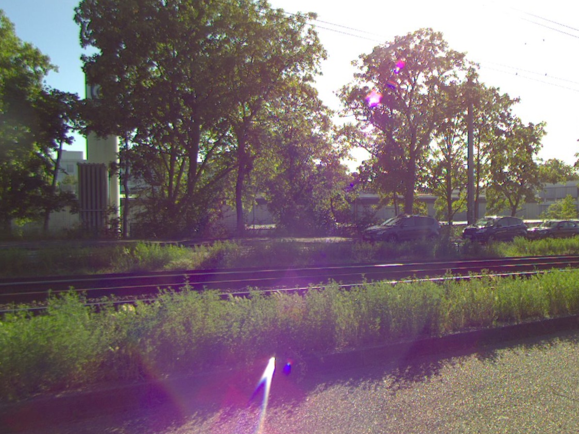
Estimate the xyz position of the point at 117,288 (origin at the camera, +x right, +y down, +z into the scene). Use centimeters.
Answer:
(-276, 110, 852)

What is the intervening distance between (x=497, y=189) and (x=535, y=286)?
4226 cm

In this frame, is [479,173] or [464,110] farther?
[479,173]

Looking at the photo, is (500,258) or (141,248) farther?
(500,258)

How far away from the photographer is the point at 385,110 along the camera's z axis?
30.9 m

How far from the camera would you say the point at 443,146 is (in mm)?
40440

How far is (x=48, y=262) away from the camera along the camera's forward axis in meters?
11.2

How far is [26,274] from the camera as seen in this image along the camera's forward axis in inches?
394

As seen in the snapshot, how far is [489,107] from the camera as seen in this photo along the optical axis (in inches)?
1530

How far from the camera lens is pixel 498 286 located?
6591 mm

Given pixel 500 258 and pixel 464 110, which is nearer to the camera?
pixel 500 258

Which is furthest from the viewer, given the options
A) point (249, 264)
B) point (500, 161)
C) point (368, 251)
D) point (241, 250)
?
point (500, 161)

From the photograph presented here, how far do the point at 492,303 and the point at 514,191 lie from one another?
133 ft

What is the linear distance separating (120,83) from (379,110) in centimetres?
1498

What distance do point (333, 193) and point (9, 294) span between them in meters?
32.1

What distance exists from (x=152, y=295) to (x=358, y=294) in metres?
3.60

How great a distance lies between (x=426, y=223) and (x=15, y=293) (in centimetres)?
2048

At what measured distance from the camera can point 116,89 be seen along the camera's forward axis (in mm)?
25125

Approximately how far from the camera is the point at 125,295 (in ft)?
25.9

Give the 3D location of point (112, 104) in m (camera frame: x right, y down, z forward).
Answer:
(-8.02, -4.95, 24.02)

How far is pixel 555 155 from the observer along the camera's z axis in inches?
1701

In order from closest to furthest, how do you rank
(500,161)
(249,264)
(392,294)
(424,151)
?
(392,294)
(249,264)
(500,161)
(424,151)

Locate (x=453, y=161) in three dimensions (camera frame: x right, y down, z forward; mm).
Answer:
(13230, -4304, 39660)
